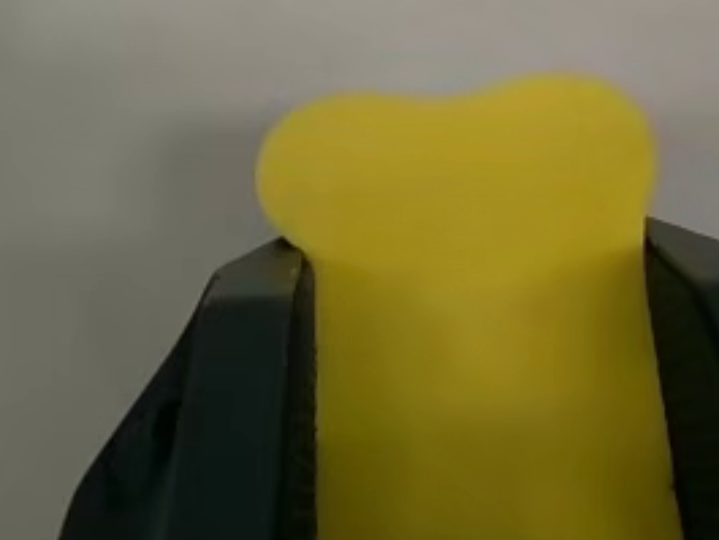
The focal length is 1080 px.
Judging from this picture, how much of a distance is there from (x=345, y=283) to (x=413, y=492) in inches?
0.72

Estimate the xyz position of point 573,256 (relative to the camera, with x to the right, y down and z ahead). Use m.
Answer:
(0.018, -0.001, 0.092)

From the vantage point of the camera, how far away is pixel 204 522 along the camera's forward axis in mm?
64

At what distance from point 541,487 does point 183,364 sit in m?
0.03

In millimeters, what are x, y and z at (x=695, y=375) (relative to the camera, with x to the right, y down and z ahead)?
(24, 8, 78)

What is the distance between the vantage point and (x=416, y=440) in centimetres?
8.7

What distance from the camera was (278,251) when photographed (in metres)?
0.09

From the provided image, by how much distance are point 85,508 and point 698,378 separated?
0.04 metres

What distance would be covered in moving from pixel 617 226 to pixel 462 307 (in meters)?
0.02

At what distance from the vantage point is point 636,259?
3.62 inches

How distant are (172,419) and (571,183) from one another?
43 millimetres

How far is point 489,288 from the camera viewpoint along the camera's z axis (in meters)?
0.09

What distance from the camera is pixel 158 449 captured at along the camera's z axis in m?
0.07

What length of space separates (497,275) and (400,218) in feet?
0.03

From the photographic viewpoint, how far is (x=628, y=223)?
0.09 m

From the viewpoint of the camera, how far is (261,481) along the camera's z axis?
6.5cm

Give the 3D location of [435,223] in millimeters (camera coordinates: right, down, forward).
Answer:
(7, -4, 94)

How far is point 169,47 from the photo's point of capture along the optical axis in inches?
5.18
